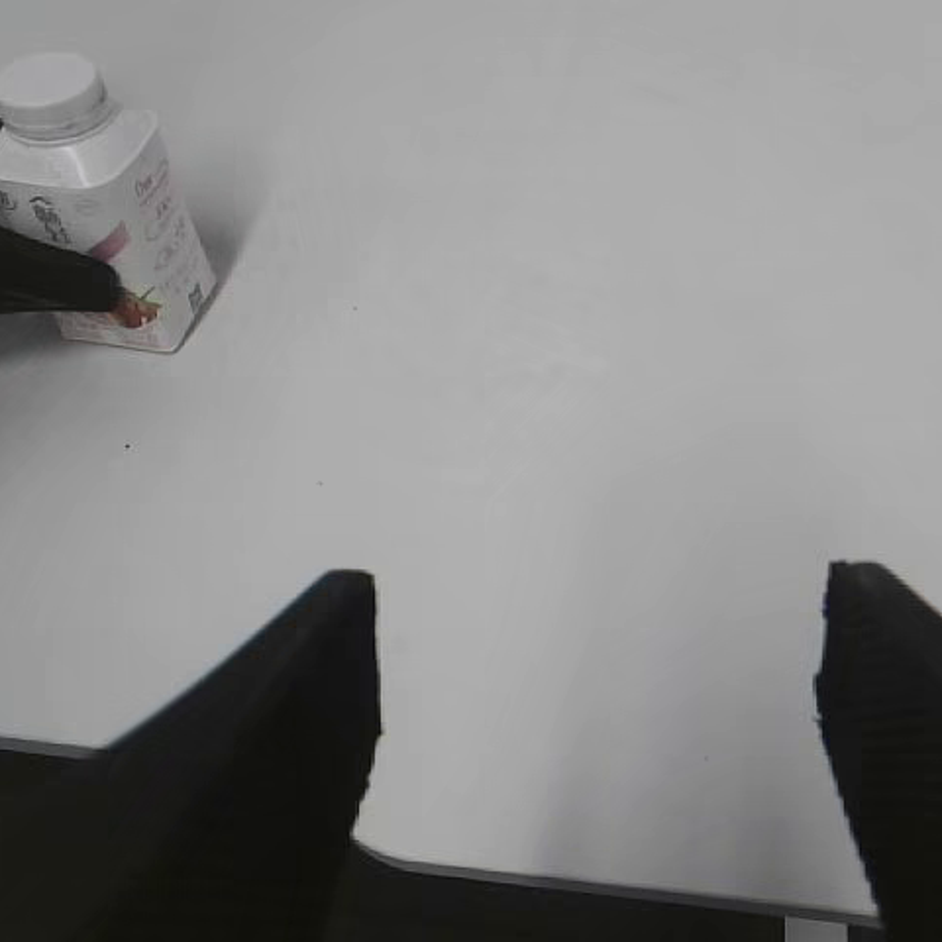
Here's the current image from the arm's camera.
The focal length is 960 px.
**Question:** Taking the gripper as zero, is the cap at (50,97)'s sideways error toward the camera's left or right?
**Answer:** left

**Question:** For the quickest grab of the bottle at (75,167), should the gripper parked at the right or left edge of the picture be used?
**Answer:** left

